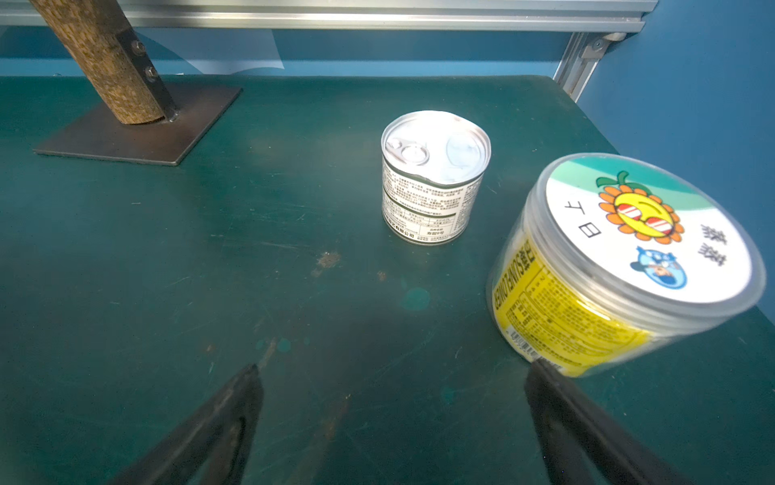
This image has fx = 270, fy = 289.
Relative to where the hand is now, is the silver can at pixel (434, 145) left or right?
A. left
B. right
B
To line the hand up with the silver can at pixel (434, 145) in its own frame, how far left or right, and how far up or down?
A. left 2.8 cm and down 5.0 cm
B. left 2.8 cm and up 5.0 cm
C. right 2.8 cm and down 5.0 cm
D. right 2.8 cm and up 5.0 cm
D
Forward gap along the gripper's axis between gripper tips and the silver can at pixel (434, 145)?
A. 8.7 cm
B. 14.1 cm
B
